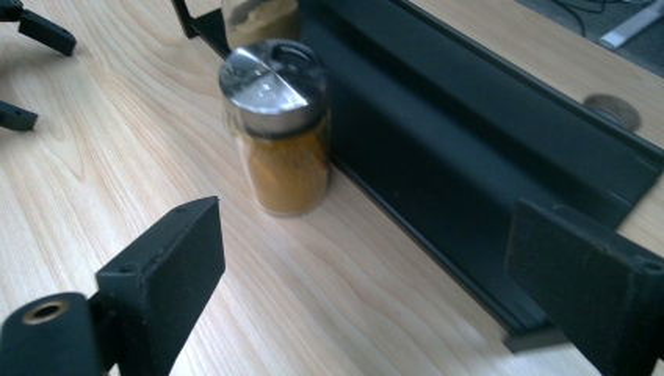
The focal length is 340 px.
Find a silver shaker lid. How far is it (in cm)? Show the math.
Location: (273, 74)
Endpoints: (235, 106), (322, 62)
Apparent size = √((322 - 235)² + (106 - 62)²) = 97 px
True size ≈ 5.2 cm
Depth = focal length · true size / apparent size = 340 · 5.2 / 97 = 18.2 cm
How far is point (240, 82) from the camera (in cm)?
17.1
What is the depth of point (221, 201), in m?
0.256
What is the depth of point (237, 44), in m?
0.301
